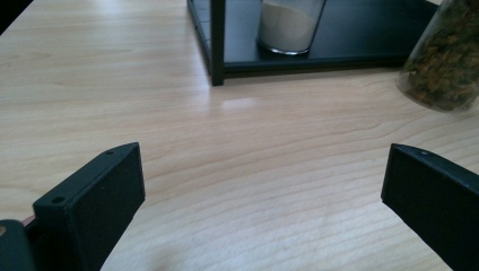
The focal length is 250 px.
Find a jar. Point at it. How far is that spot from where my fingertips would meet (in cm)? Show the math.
Where the fingertips would meet: at (260, 151), depth ≈ 11.4 cm
Jar: at (289, 16), depth ≈ 21.4 cm
Forward = object depth - fingertip depth = 21.4 - 11.4 = 10.0 cm
Right of the fingertips ≈ 3.4 cm
Down from the fingertips ≈ -11.2 cm
Total distance = √(forward² + right² + down²) = √(10.0² + 3.4² + (-11.2)²) = 15.4 cm
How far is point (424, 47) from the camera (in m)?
0.201
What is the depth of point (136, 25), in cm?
28.6
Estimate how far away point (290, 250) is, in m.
0.118
